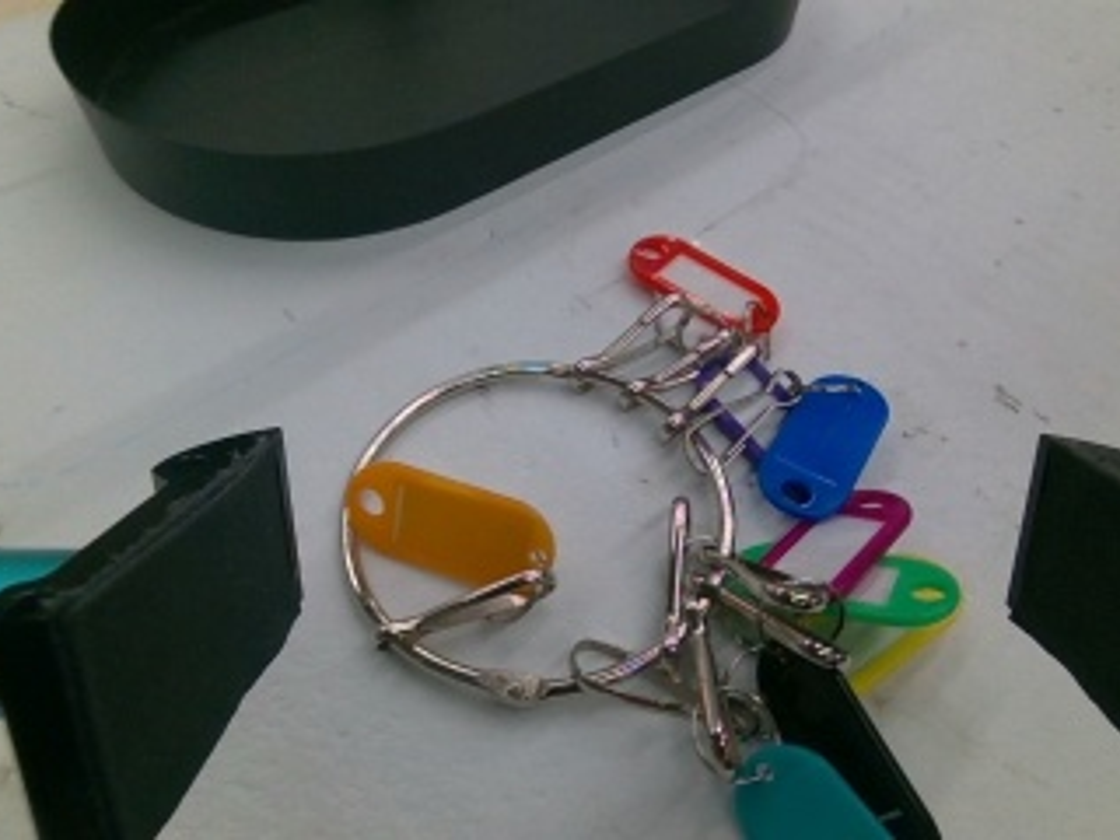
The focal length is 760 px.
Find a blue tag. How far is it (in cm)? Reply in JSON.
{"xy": [831, 428], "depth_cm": 19.0}
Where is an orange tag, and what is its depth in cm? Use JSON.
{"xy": [446, 526], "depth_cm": 16.3}
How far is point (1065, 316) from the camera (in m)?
0.233
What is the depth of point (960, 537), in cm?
18.5
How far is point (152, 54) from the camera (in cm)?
26.7
